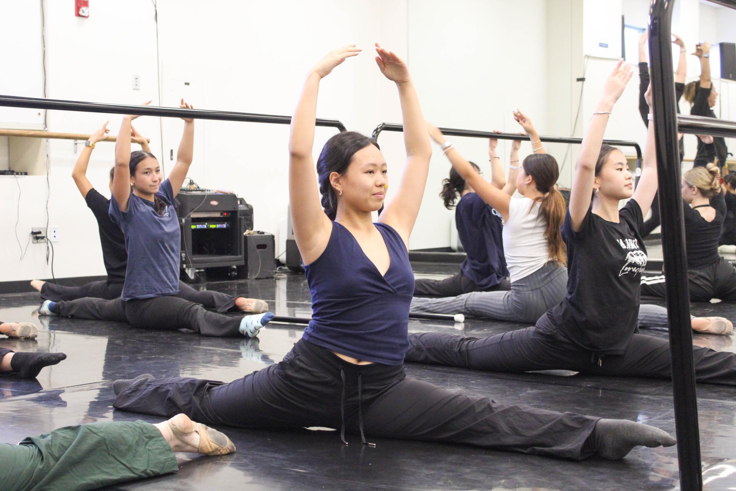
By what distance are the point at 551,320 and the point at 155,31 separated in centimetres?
521

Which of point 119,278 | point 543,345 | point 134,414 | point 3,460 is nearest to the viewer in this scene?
point 3,460

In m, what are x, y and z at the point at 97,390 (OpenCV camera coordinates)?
(-0.93, 0.49, 2.58)

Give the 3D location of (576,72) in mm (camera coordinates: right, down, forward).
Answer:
(2202, -1830, 7992)

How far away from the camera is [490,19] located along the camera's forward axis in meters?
8.57

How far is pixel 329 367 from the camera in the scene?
1.87m

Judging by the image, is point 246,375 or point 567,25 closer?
point 246,375

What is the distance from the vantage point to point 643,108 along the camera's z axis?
22.9ft

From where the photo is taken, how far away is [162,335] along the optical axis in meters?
3.72

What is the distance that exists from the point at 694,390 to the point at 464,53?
7.74m

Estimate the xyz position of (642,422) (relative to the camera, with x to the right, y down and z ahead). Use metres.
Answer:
(0.78, 0.51, 2.16)

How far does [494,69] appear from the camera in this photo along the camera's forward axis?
852 cm

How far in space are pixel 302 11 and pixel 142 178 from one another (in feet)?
15.2

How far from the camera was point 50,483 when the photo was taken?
5.21 ft

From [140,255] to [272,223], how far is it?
3985 mm

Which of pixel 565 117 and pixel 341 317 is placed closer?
pixel 341 317

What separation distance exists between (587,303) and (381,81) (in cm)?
652

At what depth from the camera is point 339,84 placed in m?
8.23

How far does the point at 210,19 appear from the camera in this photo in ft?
23.4

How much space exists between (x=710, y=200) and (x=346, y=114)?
442cm

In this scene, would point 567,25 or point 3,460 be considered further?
point 567,25

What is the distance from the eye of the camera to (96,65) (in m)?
6.25

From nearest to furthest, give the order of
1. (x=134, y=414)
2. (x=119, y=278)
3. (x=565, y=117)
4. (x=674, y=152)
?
1. (x=674, y=152)
2. (x=134, y=414)
3. (x=119, y=278)
4. (x=565, y=117)
